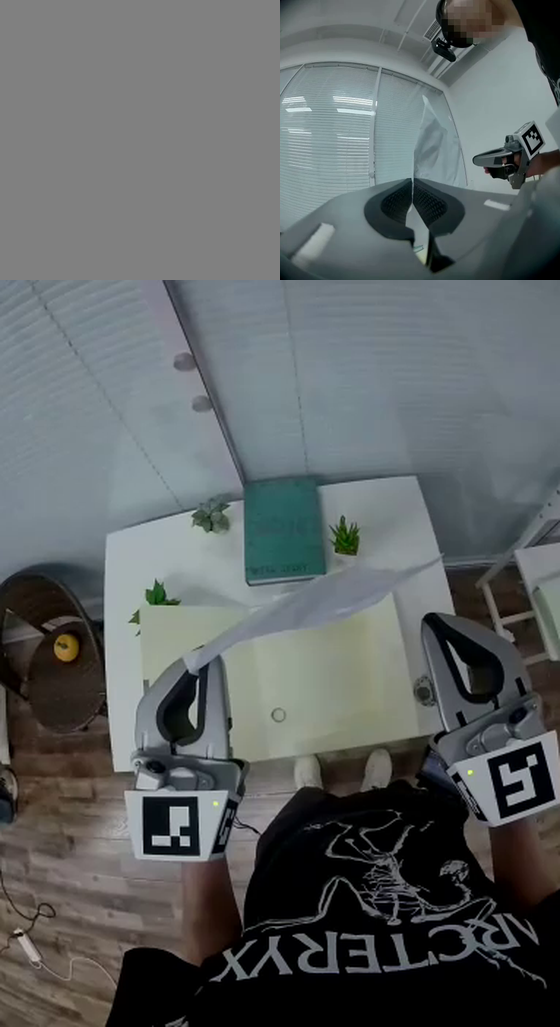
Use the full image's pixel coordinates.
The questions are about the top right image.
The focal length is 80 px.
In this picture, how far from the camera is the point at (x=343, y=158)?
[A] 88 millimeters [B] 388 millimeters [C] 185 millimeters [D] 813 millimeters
B
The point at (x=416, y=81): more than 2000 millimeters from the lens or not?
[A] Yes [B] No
B
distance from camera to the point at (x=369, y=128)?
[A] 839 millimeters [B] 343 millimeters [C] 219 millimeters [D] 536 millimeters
D
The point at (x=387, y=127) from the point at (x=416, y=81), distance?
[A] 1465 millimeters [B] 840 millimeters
B
